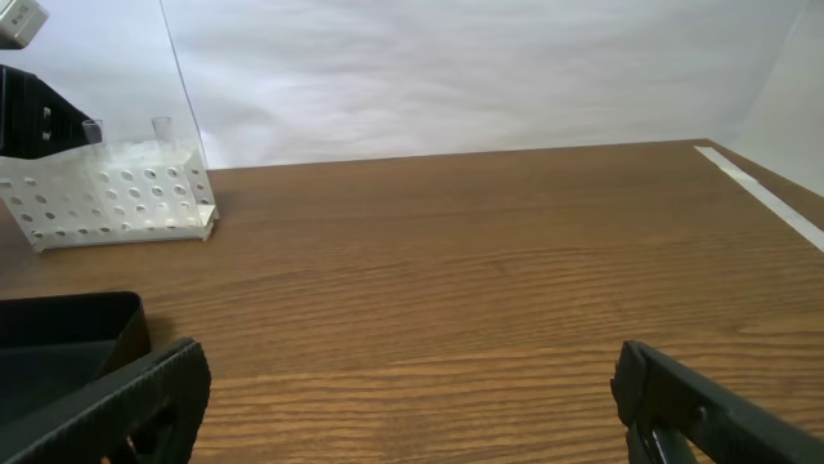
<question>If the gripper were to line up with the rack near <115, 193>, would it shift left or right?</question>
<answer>Left</answer>
